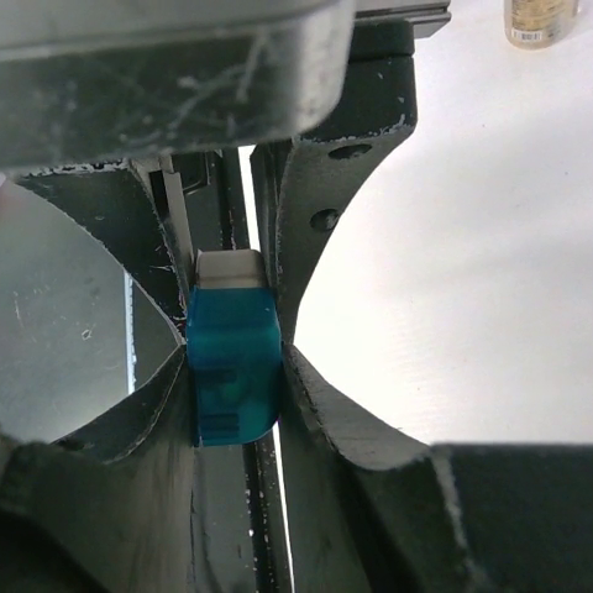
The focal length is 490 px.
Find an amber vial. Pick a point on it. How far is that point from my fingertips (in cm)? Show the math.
Where the fingertips would meet: pixel (237, 354), depth: about 14.9 cm
Amber vial: pixel (536, 24), depth: about 37.1 cm
Ahead = object depth - fingertip depth = 37.1 - 14.9 = 22.2 cm
Right of the fingertips: about 23.1 cm
Down from the fingertips: about -23.1 cm
Distance = sqrt(ahead^2 + right^2 + down^2) = sqrt(22.2^2 + 23.1^2 + (-23.1)^2) = 39.5 cm
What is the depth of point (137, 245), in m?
0.121
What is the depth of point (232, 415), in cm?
13.1
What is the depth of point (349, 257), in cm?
42.8
